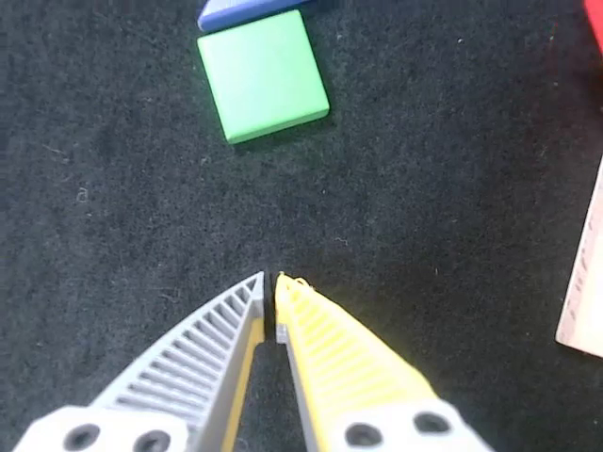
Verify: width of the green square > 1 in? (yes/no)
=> Yes
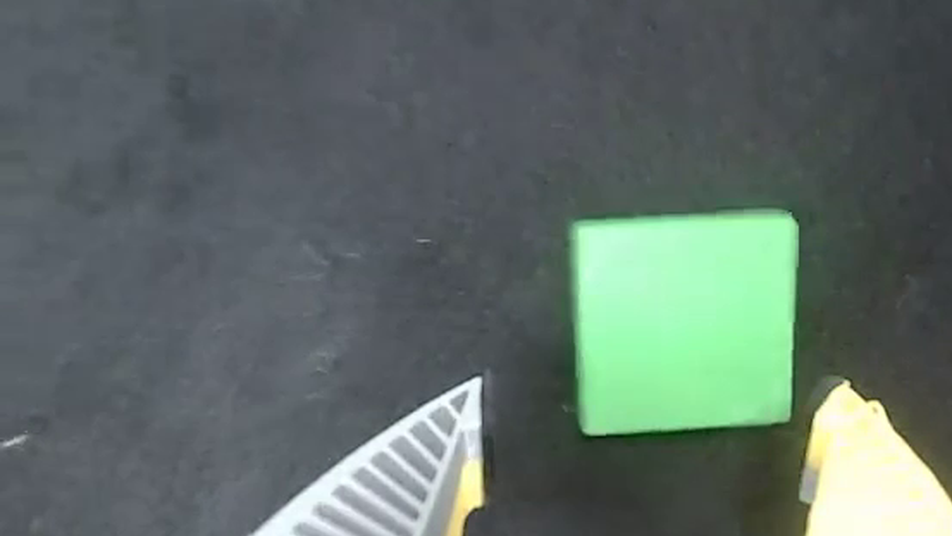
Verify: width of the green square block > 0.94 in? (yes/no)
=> Yes
